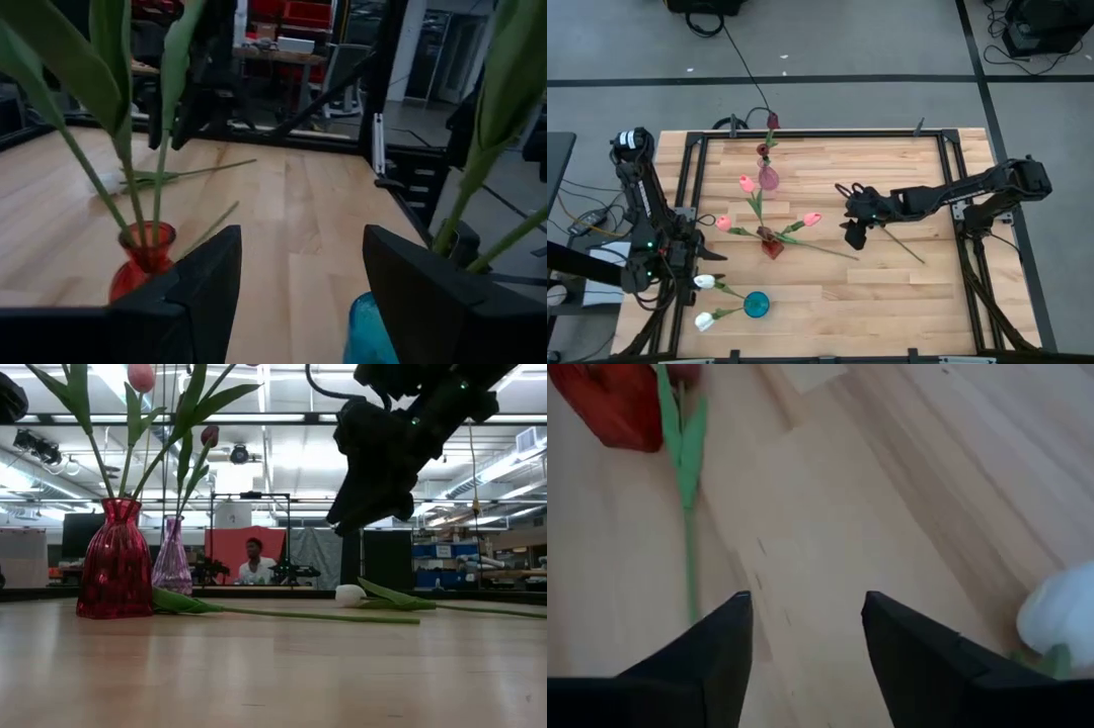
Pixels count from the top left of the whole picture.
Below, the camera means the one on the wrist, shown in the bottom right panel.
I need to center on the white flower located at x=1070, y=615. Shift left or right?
The answer is right.
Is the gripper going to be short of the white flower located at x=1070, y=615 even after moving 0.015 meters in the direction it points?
Yes
